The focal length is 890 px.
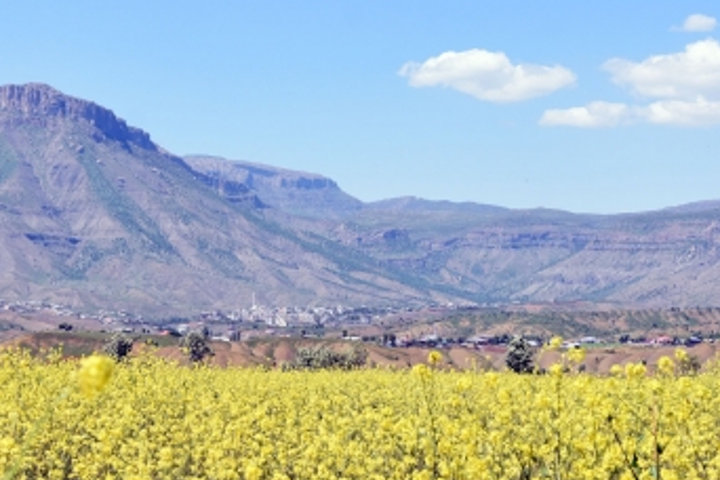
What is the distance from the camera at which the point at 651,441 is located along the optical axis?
409 inches

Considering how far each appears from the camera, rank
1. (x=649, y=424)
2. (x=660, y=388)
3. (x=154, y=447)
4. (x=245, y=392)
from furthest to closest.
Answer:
(x=245, y=392)
(x=154, y=447)
(x=649, y=424)
(x=660, y=388)

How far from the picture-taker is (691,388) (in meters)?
12.0

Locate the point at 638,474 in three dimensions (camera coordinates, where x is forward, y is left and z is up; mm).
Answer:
(10308, -3229, -2730)

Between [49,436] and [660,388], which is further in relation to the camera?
[49,436]

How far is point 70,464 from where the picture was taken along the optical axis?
47.1 ft

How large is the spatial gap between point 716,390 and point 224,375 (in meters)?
19.1

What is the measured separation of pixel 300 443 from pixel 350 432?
187 centimetres

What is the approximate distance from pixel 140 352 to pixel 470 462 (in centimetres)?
2254

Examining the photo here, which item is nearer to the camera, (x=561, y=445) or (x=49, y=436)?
(x=561, y=445)

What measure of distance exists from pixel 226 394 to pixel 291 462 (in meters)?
6.63

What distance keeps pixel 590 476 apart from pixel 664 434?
2.75 metres

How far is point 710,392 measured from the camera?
42.7 ft

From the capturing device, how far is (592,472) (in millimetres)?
9348

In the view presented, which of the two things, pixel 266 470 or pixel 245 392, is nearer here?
pixel 266 470

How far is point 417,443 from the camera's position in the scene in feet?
35.3

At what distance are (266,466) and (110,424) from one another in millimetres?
3681

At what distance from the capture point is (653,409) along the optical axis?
11245 millimetres

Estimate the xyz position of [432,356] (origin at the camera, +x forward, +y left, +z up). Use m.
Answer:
(12.48, -1.02, -1.65)

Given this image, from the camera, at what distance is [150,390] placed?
66.2 ft

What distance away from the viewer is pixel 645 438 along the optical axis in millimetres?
11046

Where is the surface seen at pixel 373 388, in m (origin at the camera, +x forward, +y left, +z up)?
(25.08, -0.38, -4.22)

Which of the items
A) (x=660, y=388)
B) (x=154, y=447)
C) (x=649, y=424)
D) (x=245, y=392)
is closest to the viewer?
(x=660, y=388)
